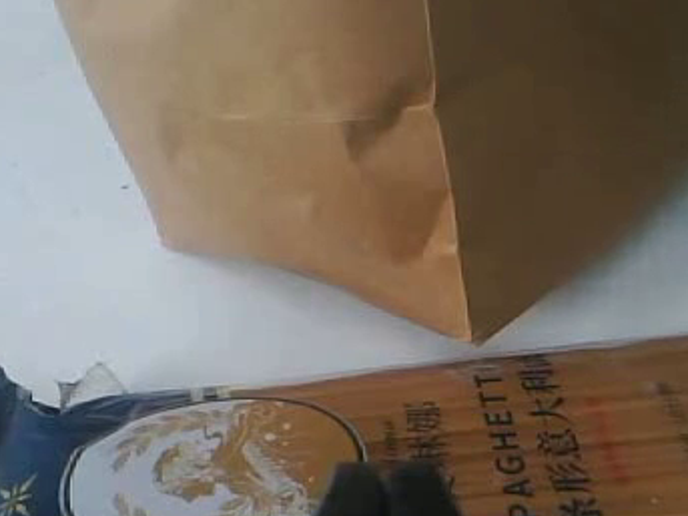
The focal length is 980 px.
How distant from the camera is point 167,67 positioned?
9.24 inches

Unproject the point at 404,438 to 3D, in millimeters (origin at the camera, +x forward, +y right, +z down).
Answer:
(243, 15, 45)

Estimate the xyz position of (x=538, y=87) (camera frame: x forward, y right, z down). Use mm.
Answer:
(226, 45, -39)

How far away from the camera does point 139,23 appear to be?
229 millimetres

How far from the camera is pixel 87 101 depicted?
403 mm

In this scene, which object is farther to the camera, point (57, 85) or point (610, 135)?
point (57, 85)

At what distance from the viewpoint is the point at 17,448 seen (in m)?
0.236

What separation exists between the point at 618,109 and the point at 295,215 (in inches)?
3.48

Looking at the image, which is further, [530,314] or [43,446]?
[530,314]

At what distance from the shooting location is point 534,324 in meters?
0.284

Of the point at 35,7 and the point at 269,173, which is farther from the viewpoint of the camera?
the point at 35,7

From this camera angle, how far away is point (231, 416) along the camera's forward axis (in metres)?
0.244

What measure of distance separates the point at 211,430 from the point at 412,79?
99 mm

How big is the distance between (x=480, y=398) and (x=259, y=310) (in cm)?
7.9

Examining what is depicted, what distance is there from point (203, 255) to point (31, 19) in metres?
0.209

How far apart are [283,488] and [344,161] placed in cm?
7.6

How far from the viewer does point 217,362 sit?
0.281m

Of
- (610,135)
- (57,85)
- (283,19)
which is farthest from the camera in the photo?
(57,85)

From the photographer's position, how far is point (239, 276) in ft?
1.016

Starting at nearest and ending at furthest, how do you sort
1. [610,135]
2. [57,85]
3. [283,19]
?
[283,19]
[610,135]
[57,85]

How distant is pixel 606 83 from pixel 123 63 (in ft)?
0.390

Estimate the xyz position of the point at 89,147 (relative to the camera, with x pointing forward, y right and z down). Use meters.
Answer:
(0.374, -0.095, -0.041)

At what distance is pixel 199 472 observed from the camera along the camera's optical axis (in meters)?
0.231
